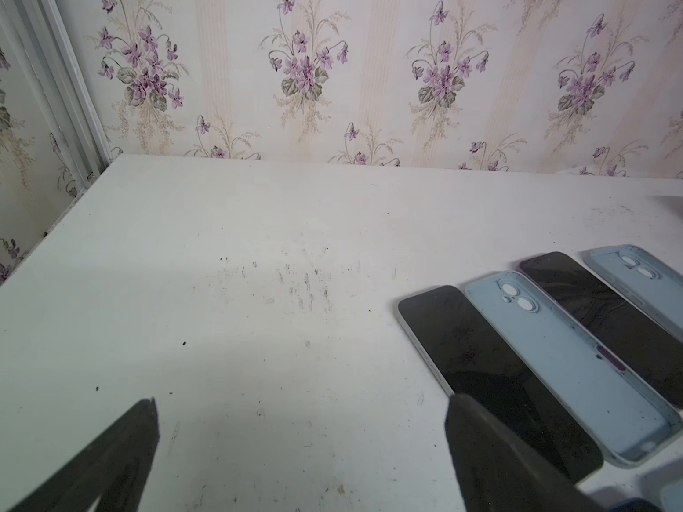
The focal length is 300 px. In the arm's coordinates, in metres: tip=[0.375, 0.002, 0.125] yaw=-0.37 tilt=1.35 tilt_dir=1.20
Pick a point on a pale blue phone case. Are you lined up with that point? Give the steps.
Pale blue phone case: pixel (619, 410)
Where the gripper would land, going straight down: (298, 511)
Gap right in the image ≈ 0.237 m
Gap up in the image ≈ 0.055 m
Image right, in the arm's axes = (cos(yaw), sin(yaw)) = (cos(-0.37), sin(-0.37)) = (0.932, -0.362)
Image up, in the arm's axes = (-sin(yaw), cos(yaw)) = (0.362, 0.932)
Move = gap right × image right + gap up × image up = 0.237 × (0.932, -0.362) + 0.055 × (0.362, 0.932) = (0.241, -0.035) m
Target = tip + move = (0.375, 0.002) + (0.241, -0.035) = (0.616, -0.033) m
Distance to move = √(0.241² + (-0.035)²) = 0.244 m
Lined up (within 0.02 m)? 0.244 ≥ 0.02, so no
